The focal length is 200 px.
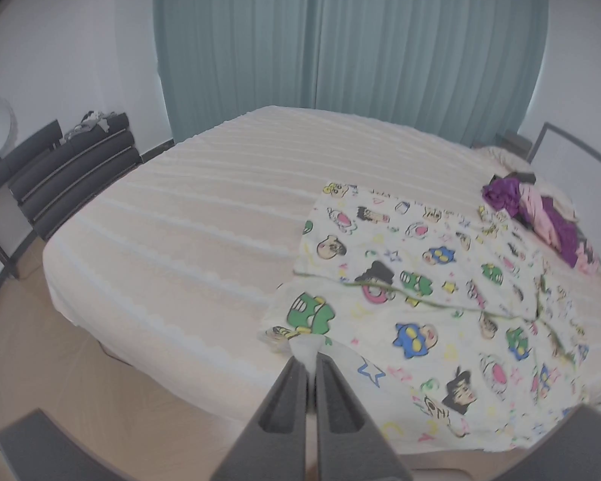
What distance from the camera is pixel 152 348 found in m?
0.17

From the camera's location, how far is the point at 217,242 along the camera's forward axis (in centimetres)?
27.2

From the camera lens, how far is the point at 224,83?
136.4 centimetres

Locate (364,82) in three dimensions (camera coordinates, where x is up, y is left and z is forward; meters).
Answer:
(1.163, -0.448, 1.172)

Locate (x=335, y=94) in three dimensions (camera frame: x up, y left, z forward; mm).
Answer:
(1114, -249, 1283)

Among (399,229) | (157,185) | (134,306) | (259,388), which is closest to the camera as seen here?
(259,388)

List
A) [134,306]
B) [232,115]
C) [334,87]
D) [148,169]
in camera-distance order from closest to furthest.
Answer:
[134,306] → [148,169] → [334,87] → [232,115]

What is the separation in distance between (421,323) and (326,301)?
0.360 ft

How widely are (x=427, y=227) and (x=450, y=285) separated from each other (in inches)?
5.15

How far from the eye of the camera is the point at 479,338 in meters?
0.16

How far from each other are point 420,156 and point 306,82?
1173 mm

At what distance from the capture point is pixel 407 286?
0.724ft

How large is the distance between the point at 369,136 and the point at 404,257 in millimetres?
661

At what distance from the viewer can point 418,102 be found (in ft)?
3.76

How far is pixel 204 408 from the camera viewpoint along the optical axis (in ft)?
0.50

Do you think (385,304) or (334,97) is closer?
(385,304)

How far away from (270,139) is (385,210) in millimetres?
474

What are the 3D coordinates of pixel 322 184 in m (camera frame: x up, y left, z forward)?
(0.118, -0.044, 0.405)

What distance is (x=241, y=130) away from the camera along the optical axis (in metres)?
0.72

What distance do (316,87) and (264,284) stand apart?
1621mm

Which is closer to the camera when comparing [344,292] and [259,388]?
[259,388]

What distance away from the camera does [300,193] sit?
1.228ft

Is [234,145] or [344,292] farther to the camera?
[234,145]
